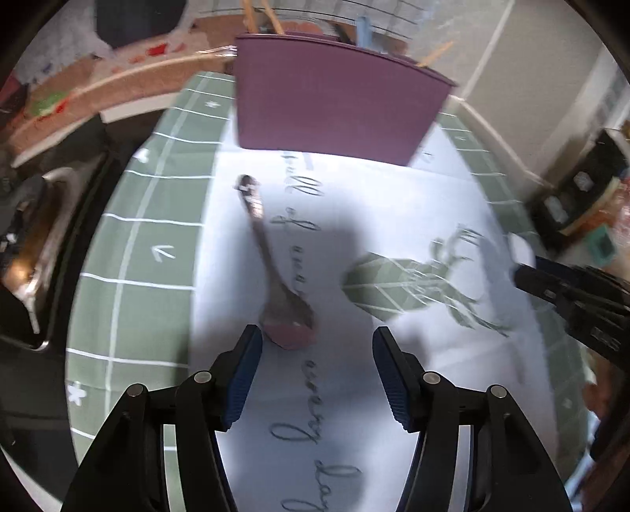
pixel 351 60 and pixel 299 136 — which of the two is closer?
pixel 351 60

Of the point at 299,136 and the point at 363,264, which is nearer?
the point at 363,264

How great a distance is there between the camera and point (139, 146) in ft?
0.564

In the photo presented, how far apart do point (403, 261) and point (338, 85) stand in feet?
0.474

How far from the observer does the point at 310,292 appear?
0.146 metres

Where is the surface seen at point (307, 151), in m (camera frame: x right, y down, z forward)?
(-0.008, -0.105, 0.204)

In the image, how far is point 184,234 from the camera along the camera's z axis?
14.4 cm

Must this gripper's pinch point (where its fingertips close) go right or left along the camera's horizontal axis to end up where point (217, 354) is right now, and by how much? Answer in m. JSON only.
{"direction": "left", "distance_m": 0.052}

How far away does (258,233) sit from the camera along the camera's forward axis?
0.158m

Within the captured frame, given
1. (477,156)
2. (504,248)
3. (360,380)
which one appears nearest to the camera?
(360,380)

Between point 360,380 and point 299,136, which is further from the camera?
point 299,136

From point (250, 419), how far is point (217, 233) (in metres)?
0.115

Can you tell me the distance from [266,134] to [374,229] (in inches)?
4.78

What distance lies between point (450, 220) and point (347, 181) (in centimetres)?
10.7

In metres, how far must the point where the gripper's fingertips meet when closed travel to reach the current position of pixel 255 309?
0.035

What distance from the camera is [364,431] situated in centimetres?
10.9

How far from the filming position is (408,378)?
0.076 m

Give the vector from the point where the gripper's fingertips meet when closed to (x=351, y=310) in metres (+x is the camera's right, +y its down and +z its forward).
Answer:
(0.022, -0.008, 0.014)

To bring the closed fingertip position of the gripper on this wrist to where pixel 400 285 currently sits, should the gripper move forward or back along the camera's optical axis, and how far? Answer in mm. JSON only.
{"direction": "forward", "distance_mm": 30}

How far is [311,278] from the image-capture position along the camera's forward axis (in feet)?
0.494

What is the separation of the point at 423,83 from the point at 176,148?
219 mm

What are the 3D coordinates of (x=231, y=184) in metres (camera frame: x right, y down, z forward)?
(-0.066, -0.063, 0.173)

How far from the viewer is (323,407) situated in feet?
0.365

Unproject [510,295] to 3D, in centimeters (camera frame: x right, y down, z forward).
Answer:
(18.8, 2.8, 17.9)

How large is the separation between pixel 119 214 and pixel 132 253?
0.037 metres

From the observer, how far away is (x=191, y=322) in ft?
0.391

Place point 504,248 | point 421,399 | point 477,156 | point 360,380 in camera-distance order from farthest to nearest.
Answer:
point 477,156, point 504,248, point 360,380, point 421,399
